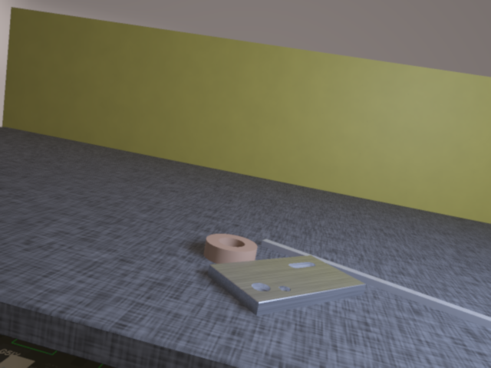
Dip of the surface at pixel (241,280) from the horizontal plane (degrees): 0
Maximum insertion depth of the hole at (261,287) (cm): 0.5
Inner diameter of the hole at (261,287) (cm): 1.8
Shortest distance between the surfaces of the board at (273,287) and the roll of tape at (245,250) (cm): 1.0
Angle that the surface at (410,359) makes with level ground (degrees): 0
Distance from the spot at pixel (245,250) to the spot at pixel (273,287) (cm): 8.2
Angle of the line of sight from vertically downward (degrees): 81
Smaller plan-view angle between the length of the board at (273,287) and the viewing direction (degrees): 53
